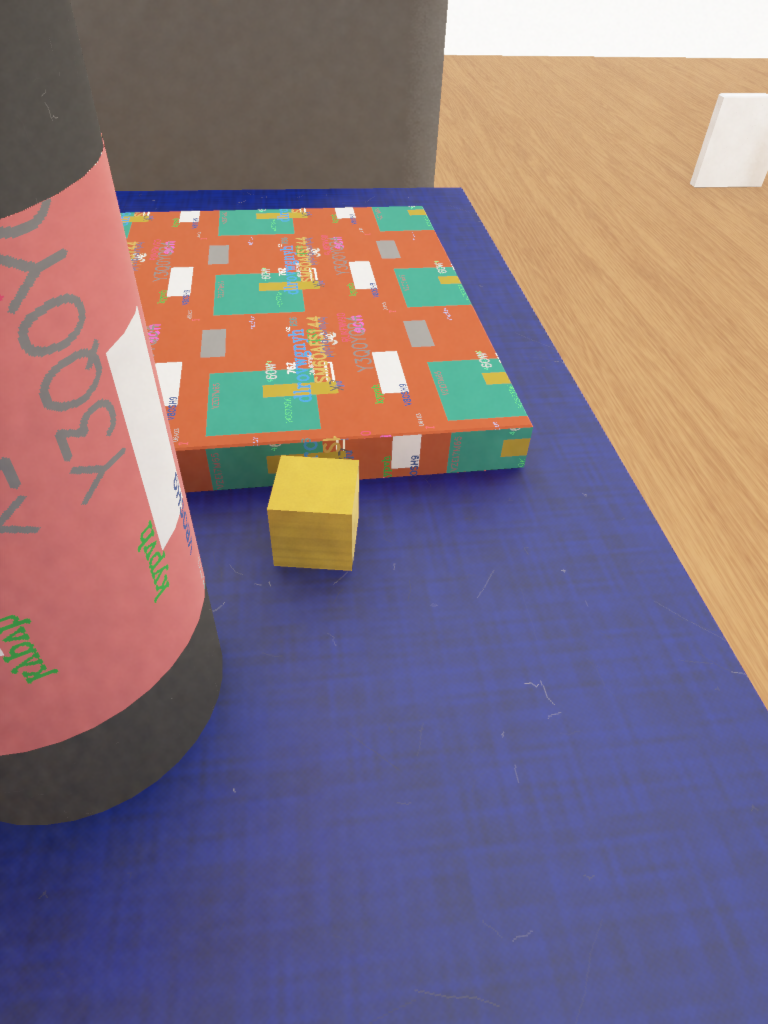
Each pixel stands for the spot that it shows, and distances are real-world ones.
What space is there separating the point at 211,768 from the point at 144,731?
1.14 inches

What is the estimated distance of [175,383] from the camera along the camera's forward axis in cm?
29.8

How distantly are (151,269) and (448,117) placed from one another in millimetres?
3198

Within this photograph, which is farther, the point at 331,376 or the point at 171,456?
the point at 331,376

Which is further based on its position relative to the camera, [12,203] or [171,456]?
[171,456]

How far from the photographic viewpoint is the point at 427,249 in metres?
0.407

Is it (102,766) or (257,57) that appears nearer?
(102,766)

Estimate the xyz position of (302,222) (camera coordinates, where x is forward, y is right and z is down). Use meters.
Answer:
(0.431, -0.052, -0.183)

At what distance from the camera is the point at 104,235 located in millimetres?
116

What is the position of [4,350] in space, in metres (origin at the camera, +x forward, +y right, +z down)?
(0.102, -0.057, -0.024)

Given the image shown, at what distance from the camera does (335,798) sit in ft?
0.634

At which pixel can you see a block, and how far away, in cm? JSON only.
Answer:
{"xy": [314, 512], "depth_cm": 23.4}

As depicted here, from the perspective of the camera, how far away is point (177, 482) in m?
0.164

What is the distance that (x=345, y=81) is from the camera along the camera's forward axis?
2.084ft

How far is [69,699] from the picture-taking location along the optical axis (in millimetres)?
153

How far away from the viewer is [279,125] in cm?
65.4

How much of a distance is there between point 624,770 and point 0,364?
0.191m

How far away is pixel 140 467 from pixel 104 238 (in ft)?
0.147
